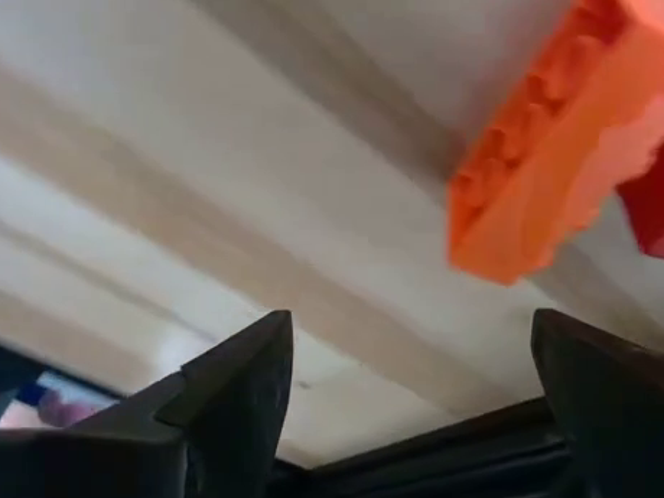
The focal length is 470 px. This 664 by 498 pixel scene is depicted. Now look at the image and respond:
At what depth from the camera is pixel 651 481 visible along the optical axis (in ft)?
0.211

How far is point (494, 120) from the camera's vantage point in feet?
0.389

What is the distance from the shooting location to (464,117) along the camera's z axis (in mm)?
121

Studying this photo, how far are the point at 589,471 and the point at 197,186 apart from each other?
13.4cm

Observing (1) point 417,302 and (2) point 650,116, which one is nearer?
(2) point 650,116

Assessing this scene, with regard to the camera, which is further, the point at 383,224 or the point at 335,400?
the point at 335,400

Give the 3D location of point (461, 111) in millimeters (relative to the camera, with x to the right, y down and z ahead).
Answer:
(34, -36, 120)

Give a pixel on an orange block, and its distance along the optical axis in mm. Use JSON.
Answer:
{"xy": [578, 126], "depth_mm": 84}

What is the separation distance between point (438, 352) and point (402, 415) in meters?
0.068

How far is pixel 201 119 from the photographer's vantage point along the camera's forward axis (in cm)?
13.9

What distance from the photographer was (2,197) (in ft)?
0.598

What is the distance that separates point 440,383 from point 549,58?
0.528ft

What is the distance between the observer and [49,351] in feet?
0.896

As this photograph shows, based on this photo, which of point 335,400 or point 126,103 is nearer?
point 126,103

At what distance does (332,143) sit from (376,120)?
0.015 meters

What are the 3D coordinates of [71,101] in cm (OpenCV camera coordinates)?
(-7.6, -4.3, 14.4)

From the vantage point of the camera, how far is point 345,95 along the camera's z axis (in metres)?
0.124

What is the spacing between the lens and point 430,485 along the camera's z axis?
0.273 meters
